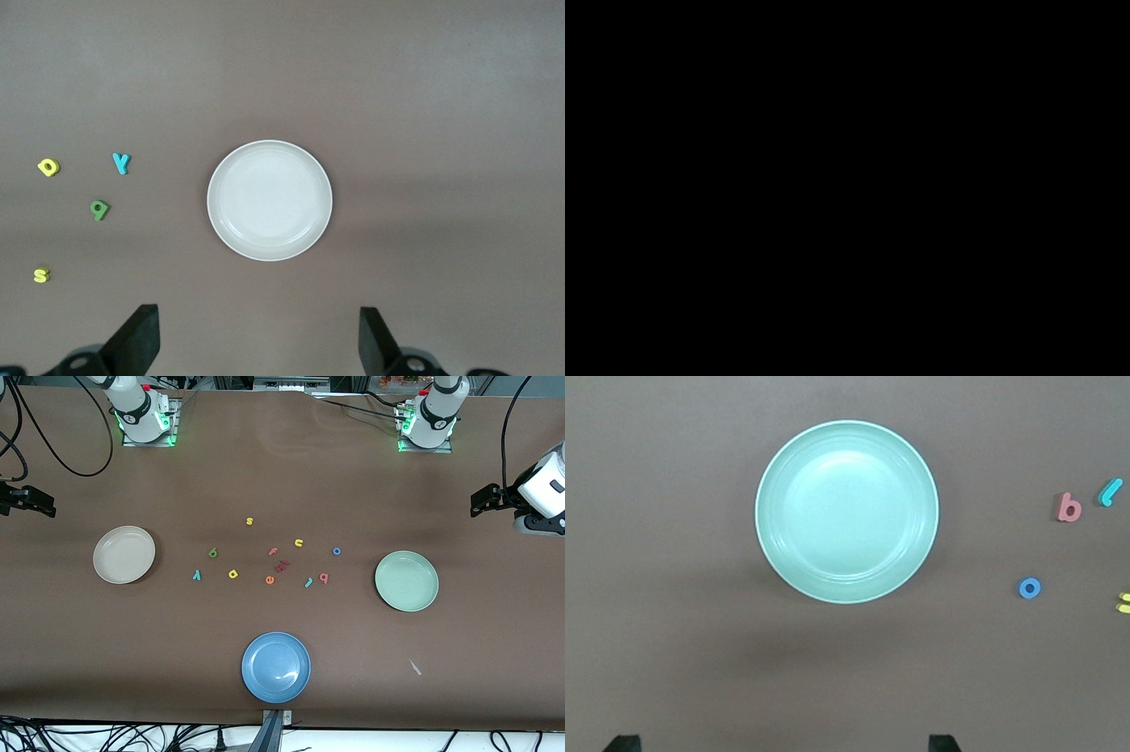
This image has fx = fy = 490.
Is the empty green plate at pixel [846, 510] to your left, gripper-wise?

no

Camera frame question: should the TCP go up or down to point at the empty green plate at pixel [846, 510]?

Head up to aim at the empty green plate at pixel [846, 510].

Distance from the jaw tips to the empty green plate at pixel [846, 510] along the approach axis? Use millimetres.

386 millimetres or so.

